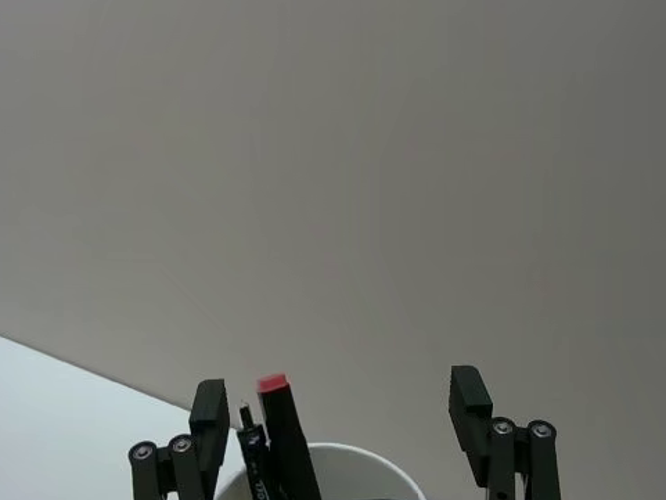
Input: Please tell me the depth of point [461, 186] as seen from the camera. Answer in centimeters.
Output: It's about 28.0 cm away.
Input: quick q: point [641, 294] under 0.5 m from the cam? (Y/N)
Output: Y
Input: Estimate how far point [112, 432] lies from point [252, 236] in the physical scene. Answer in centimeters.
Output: Around 20.3 cm, point to point.
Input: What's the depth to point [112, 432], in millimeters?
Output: It's about 427 mm away.
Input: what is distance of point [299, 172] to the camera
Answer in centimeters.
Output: It's 32.7 cm away.
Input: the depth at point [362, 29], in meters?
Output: I'd say 0.277 m.
